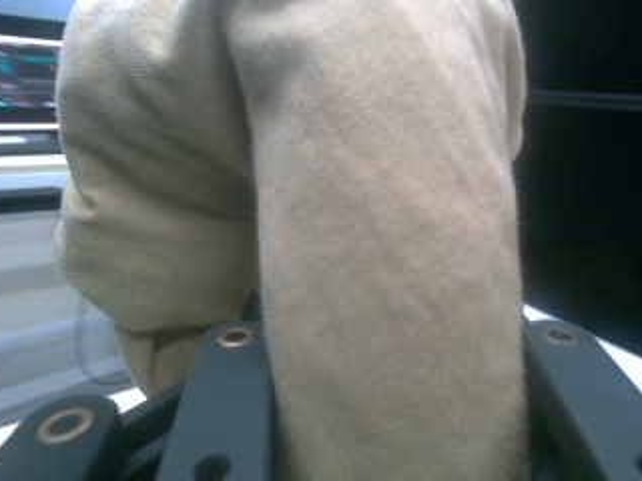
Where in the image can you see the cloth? (358, 201)
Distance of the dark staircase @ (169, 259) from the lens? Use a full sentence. I don't see any dark staircase in this image.
